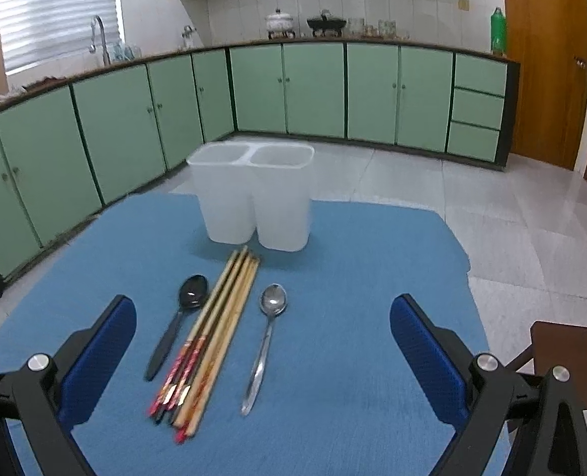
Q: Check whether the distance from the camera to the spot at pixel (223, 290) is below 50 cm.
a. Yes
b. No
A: a
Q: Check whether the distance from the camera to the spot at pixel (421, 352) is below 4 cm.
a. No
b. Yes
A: a
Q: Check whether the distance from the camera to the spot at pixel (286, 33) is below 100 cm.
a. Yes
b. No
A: b
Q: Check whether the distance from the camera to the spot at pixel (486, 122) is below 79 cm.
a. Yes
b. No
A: b
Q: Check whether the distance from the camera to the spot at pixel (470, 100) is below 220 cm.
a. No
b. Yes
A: b
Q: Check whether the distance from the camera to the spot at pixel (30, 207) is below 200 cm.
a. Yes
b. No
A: a
